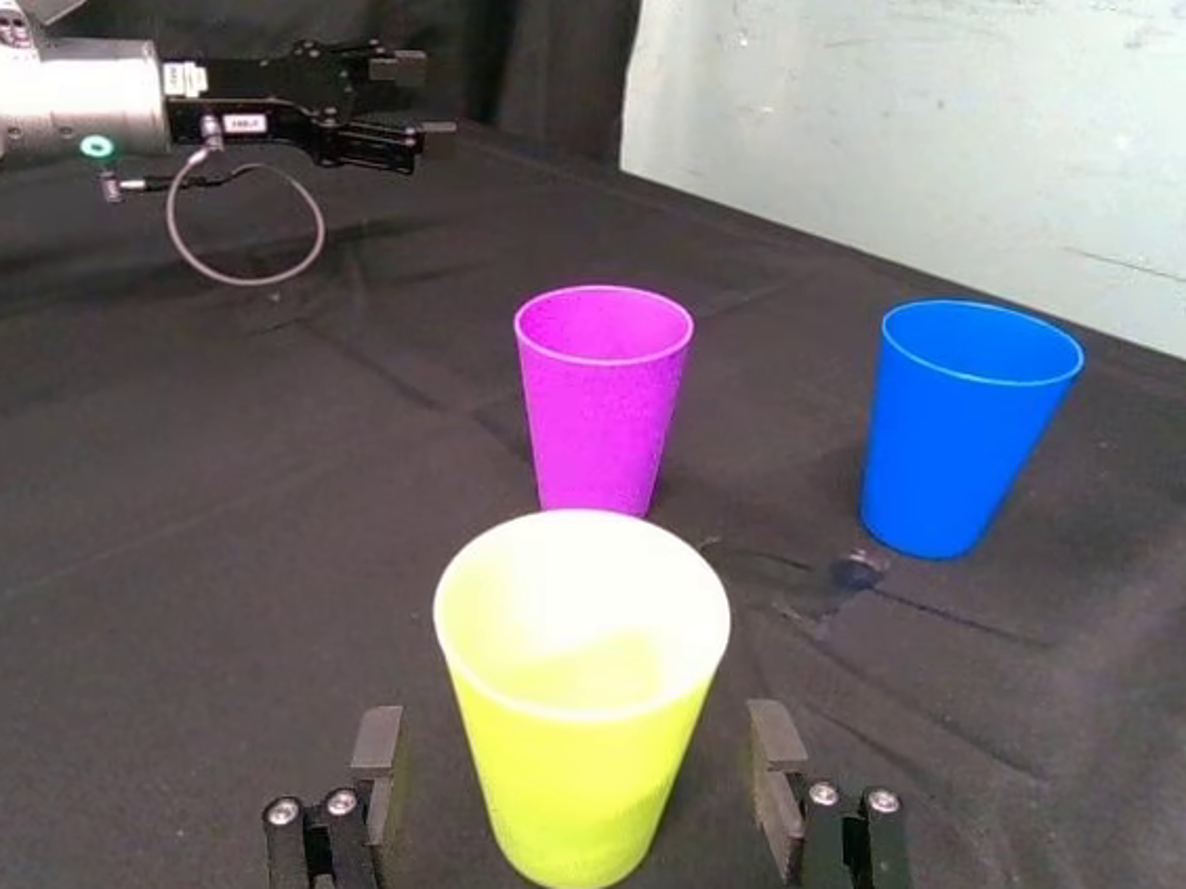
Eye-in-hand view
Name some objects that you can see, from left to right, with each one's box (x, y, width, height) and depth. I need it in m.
- purple cup: [515, 284, 179, 233], 0.269 m
- blue cup: [860, 301, 225, 258], 0.263 m

